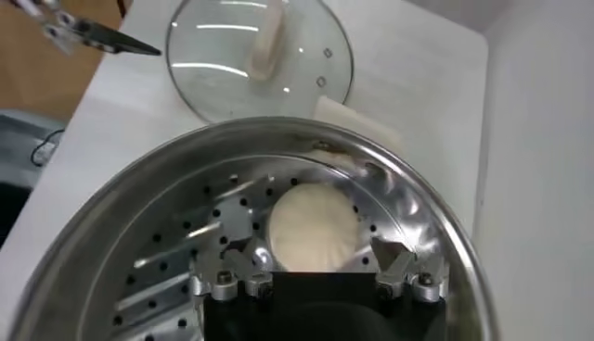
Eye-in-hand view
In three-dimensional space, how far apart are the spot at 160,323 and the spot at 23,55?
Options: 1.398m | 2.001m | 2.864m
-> 1.398m
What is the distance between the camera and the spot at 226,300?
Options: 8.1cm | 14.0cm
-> 14.0cm
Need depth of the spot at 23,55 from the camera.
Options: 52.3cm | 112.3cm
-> 112.3cm
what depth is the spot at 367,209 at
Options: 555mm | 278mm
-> 278mm
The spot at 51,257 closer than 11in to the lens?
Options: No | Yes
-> Yes
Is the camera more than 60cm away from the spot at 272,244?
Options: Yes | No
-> No
